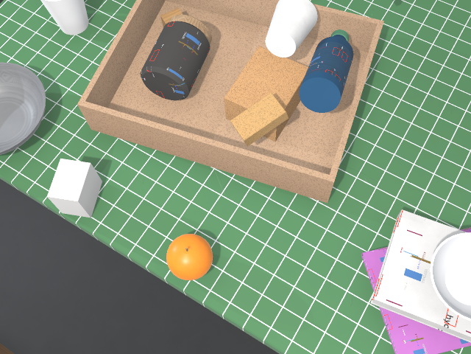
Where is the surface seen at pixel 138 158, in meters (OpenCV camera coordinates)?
(-0.154, -0.029, 0.843)

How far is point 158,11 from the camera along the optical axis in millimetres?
964

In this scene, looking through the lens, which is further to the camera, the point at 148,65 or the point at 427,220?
the point at 148,65

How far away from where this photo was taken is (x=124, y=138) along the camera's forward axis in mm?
853

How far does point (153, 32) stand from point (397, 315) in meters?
0.620

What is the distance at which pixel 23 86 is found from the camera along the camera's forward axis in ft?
2.913

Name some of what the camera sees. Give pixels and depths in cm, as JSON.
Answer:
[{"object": "box", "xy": [259, 119], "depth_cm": 76.9}, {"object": "cup", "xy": [290, 26], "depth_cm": 80.4}]

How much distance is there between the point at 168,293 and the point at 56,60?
0.874 metres

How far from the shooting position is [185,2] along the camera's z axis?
3.159 ft

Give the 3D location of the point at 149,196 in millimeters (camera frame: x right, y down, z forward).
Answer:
(-133, 30, 814)

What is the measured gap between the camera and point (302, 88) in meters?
0.753

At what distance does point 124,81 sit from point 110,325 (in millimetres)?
910

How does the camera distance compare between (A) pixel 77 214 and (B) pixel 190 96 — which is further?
(B) pixel 190 96

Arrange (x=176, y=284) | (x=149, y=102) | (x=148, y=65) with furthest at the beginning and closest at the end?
(x=149, y=102), (x=148, y=65), (x=176, y=284)

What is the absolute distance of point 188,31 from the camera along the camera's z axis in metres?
0.841

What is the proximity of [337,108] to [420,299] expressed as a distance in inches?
12.98

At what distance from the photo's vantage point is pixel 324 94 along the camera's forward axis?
29.51 inches

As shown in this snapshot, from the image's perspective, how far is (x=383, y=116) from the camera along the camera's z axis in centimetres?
86.0
